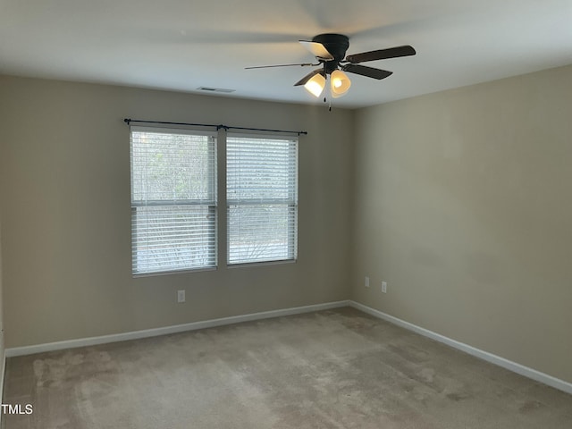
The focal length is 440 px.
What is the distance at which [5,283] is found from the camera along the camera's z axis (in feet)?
12.3

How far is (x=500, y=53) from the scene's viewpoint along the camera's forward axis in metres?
2.92

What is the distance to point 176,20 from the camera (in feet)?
7.68

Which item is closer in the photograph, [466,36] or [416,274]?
[466,36]

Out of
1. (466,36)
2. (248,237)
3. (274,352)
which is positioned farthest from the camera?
(248,237)

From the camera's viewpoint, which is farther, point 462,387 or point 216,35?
point 462,387

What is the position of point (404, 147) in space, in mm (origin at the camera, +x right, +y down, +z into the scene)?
(1243, -709, 4660)

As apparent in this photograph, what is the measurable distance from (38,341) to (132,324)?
2.59 ft

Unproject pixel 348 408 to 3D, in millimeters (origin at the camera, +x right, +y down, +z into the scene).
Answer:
(419, 1310, 2990)

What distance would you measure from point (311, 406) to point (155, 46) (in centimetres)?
258

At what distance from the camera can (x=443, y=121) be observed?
419 cm

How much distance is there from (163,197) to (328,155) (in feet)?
6.47

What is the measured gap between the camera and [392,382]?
11.2 ft

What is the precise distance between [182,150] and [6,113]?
1.49 m

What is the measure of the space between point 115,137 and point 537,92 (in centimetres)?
356

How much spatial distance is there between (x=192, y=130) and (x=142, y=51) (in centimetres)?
149

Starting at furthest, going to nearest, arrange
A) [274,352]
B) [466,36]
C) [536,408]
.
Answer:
[274,352]
[536,408]
[466,36]

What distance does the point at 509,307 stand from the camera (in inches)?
144

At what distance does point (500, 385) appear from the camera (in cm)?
336

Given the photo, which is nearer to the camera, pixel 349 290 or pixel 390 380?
pixel 390 380

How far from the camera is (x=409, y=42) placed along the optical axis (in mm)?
2705

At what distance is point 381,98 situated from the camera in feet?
15.1

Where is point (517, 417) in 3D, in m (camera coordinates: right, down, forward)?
(1.52, 1.33, 2.91)
